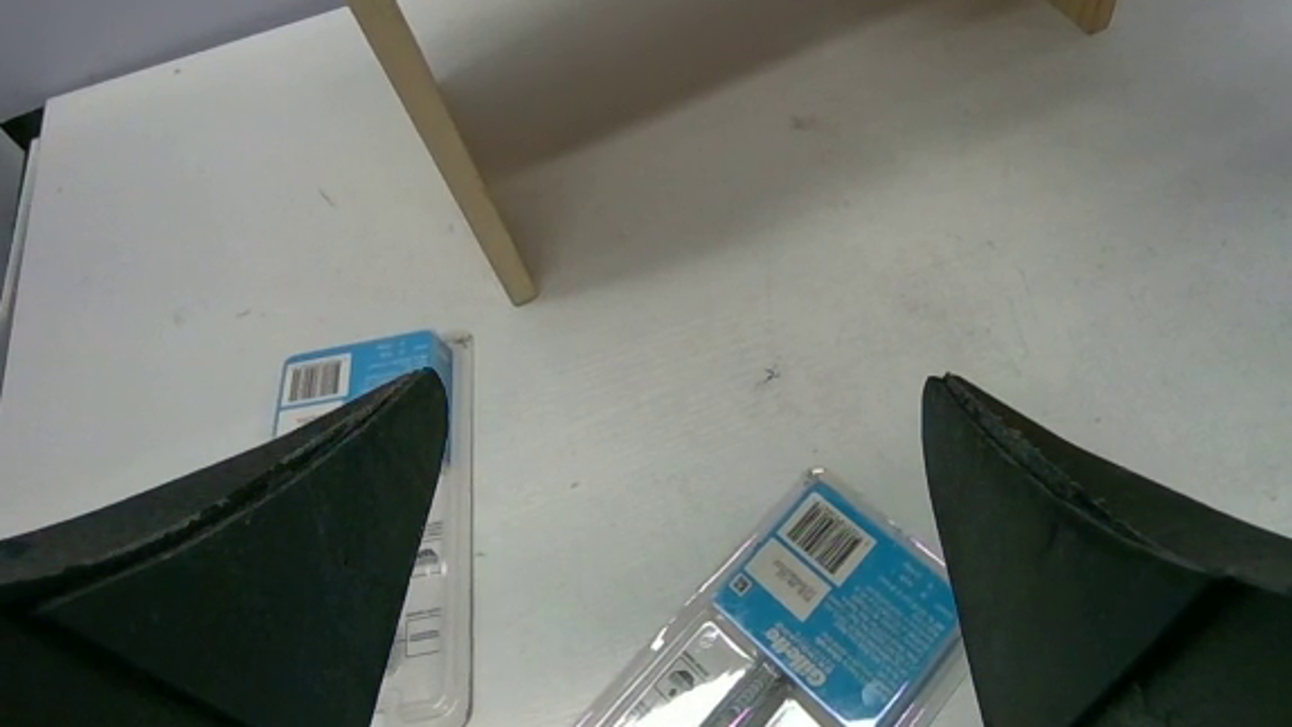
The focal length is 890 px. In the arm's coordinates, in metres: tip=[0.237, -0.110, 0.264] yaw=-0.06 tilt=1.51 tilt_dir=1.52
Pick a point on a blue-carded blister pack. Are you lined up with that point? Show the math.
Blue-carded blister pack: at (782, 694)
Spot straight below the gripper: (776, 695)
Error right in the image ≈ 0.002 m
Error up in the image ≈ 0.001 m
Image right, in the arm's axes = (cos(yaw), sin(yaw)) = (cos(-0.06), sin(-0.06)) = (0.998, -0.060)
Image up, in the arm's axes = (-sin(yaw), cos(yaw)) = (0.060, 0.998)
Move = error right × image right + error up × image up = 0.002 × (0.998, -0.060) + 0.001 × (0.060, 0.998) = (0.002, 0.001) m
New position = tip + move = (0.237, -0.110) + (0.002, 0.001) = (0.239, -0.109) m
Distance to move = √(0.002² + 0.001²) = 0.002 m
Lined up (within 0.02 m)? 0.002 < 0.02, so yes
